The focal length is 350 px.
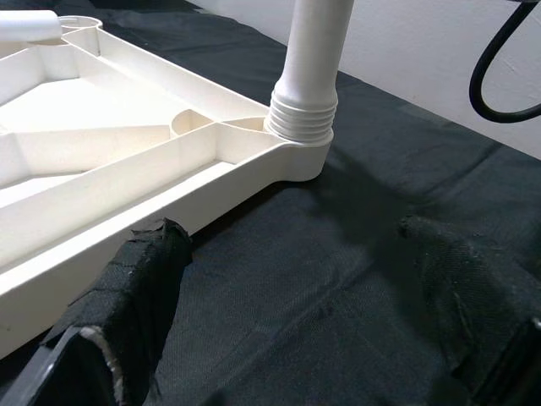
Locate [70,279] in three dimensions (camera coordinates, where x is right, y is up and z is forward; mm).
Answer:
(-94, -36, 160)

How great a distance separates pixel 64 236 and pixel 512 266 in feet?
0.736

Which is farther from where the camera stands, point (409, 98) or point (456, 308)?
point (409, 98)

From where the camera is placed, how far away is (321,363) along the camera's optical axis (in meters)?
0.173

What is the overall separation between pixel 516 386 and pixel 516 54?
47.2 cm

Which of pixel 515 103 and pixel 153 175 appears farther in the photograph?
pixel 515 103

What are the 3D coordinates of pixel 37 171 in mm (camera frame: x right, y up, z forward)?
(-166, 22, 245)

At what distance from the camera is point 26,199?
0.180m

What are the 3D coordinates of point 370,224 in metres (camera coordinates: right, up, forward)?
(0.075, -0.017, 0.256)

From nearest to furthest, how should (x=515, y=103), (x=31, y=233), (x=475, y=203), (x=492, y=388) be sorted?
(x=492, y=388) → (x=31, y=233) → (x=475, y=203) → (x=515, y=103)

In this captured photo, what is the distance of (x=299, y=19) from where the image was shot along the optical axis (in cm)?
23.4

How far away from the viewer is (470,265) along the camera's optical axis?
2.86 inches

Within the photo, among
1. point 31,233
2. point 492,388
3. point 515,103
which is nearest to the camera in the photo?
point 492,388

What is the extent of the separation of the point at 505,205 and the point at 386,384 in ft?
0.730

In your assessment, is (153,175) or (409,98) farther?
(409,98)

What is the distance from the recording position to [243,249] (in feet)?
0.731

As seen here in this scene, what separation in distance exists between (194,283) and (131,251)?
0.130 m

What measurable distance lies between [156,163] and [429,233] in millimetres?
199

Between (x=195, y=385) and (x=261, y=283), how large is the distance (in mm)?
66

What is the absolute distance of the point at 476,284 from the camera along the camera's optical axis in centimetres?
7.1

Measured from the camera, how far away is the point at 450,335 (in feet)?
0.250

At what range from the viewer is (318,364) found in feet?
0.563

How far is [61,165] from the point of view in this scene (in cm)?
24.9
